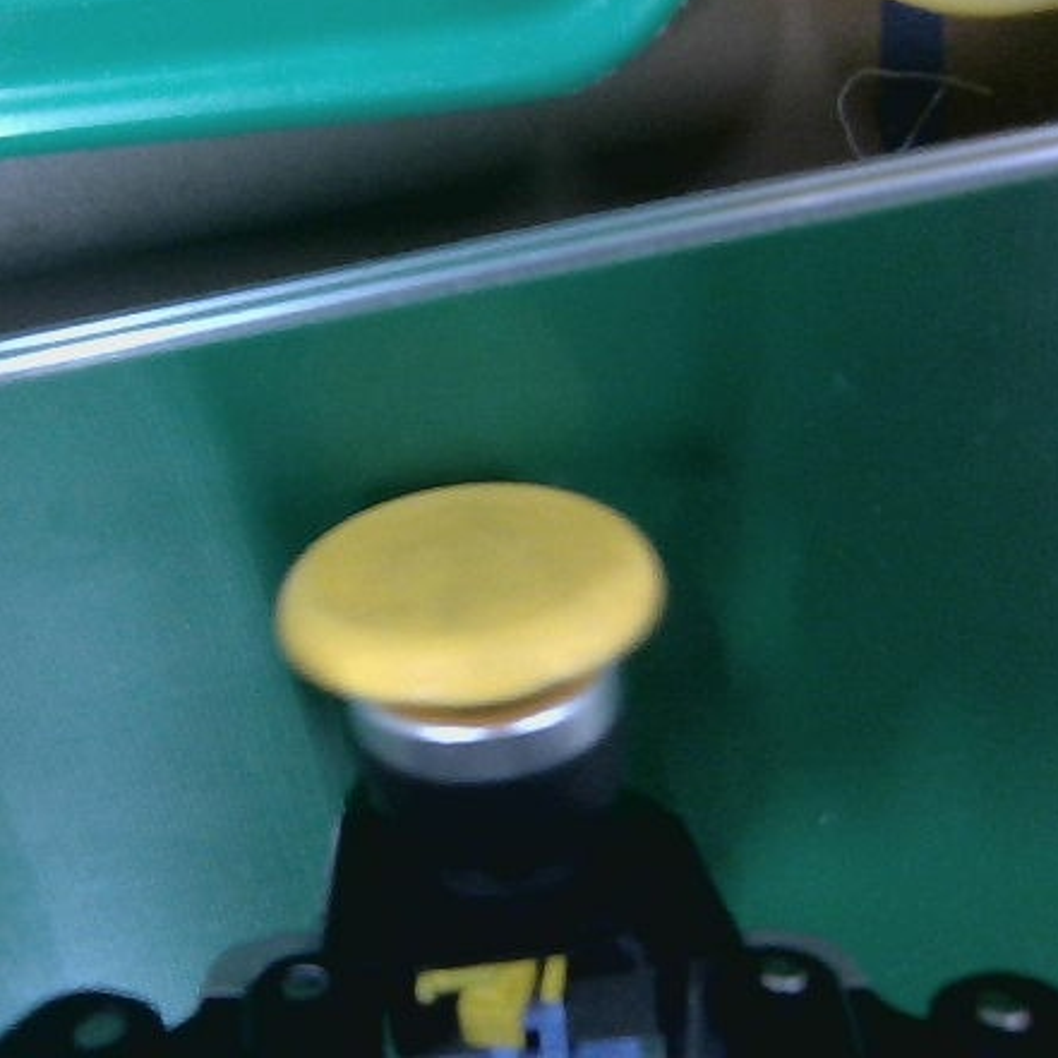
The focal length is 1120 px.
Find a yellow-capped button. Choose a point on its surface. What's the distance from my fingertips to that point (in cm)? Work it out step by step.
Where the fingertips would meet: at (506, 884), depth ~ 16.0 cm
Yellow-capped button: at (476, 596), depth ~ 11.6 cm
Ahead = object depth - fingertip depth = 11.6 - 16.0 = -4.4 cm
Right of the fingertips ~ -0.6 cm
Down from the fingertips ~ -4.6 cm
Straight-line distance = sqrt(ahead**2 + right**2 + down**2) = sqrt((-4.4)**2 + (-0.6)**2 + (-4.6)**2) = 6.4 cm
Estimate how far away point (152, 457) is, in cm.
12.8
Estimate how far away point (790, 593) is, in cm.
13.1
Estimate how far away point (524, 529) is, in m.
0.122
